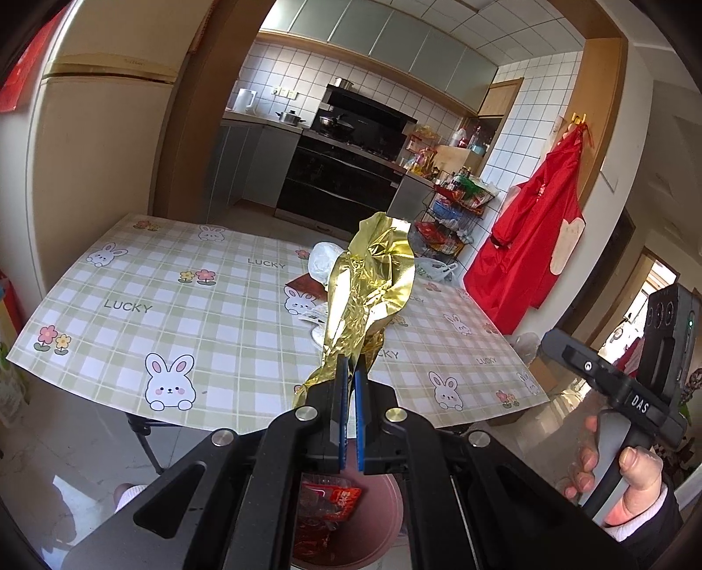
Tell me how far into the scene the crumpled gold foil wrapper @ column 373, row 284 sits, measured from the camera.
A) 12cm
B) 20cm
A)
Depth check: which is nearer the camera, the spot at column 250, row 178 or the spot at column 401, row 153?
A) the spot at column 401, row 153
B) the spot at column 250, row 178
B)
How far is the spot at column 157, row 278 from where the picture was taken?
A) 42cm
B) 10cm
C) 21cm
D) 85cm
A)
What distance separates the spot at column 281, row 391 from the camera?
A) 35cm
B) 52cm
A)
